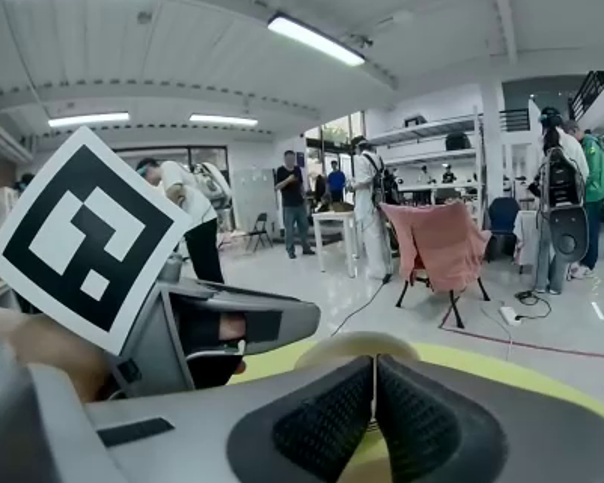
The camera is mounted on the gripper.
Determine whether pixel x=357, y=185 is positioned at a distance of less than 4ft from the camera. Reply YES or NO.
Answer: NO
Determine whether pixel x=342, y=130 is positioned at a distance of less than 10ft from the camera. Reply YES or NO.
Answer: NO
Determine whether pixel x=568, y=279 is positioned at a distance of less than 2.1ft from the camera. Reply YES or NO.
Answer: NO
